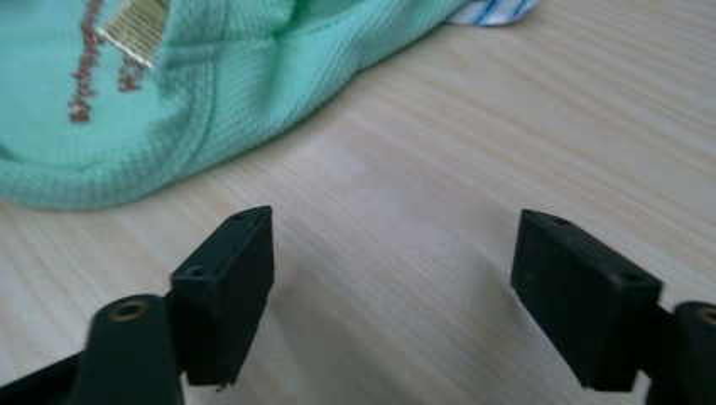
Guess how far point (216, 287) is from the lens. Report lengths in inches.
2.4

Report the depth value at point (338, 230). Report lengths in inches.
4.7

Estimate how far from the lens point (86, 282) is. Report lengths in inches.
4.4

Depth reading at point (519, 183) in inches?
5.0

Which would the camera see as farther away: point (161, 132) or point (318, 367)?
point (161, 132)

I'm checking: point (66, 257) further than 11 in from the camera? Return a boolean.
False

